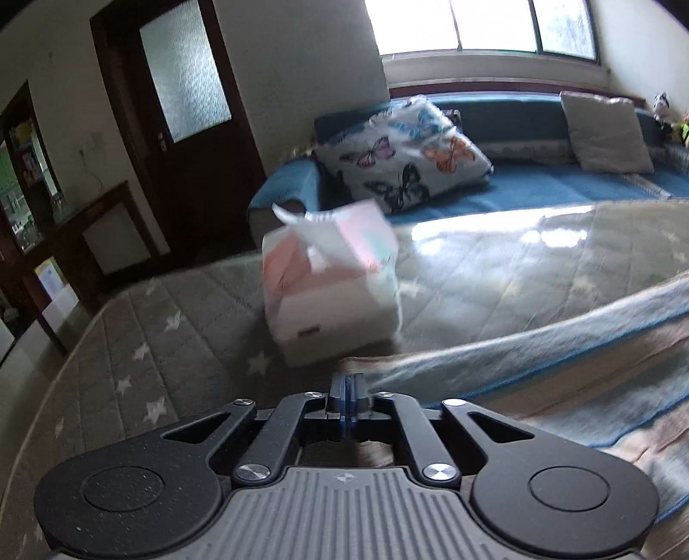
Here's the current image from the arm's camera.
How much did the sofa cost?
Can't tell from the photo.

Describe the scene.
A black gripper faces a table draped with a padded cover with a star pattern, where a soft white and pink pack stands near a striped cloth. Behind it is a blue sofa with cushions under a bright window. A dark door with a frosted pane is on the left.

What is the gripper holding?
The gripper isn't holding anything.

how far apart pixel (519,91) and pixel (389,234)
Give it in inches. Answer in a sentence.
As the crow flies, pixel (519,91) to pixel (389,234) is 84.9 inches.

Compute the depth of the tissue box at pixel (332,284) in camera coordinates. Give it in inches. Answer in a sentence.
Along the camera's viewing axis, the tissue box at pixel (332,284) is 8.0 inches out.

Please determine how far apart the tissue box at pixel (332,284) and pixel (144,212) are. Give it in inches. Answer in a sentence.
The actual distance between the tissue box at pixel (332,284) and pixel (144,212) is close to 89.2 inches.

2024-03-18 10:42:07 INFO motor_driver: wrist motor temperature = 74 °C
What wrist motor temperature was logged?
74 °C

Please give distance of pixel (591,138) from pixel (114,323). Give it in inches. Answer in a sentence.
The distance from pixel (591,138) to pixel (114,323) is 82.8 inches.

